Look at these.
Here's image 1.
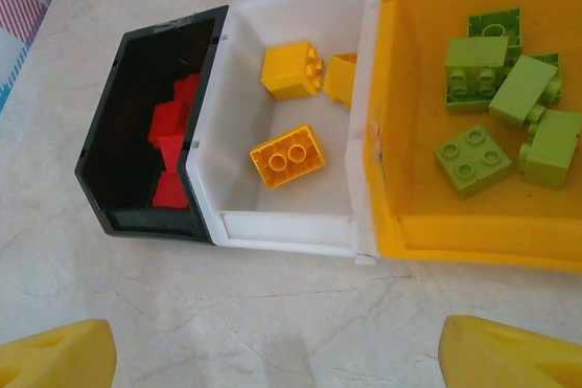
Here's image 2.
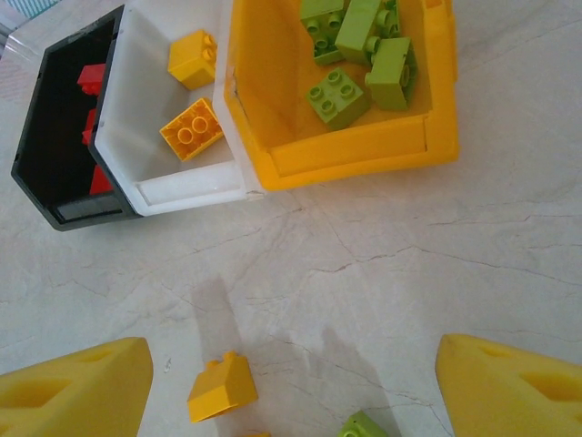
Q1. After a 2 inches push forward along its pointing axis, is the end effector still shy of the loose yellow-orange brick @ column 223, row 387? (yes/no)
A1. Yes

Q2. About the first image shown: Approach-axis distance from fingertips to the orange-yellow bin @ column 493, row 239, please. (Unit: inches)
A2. 4.1 inches

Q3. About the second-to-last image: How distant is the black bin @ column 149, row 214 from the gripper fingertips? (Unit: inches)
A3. 10.1 inches

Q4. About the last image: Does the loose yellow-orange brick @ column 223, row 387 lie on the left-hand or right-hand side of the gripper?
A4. Left

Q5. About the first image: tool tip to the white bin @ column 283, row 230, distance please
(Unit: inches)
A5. 6.8 inches

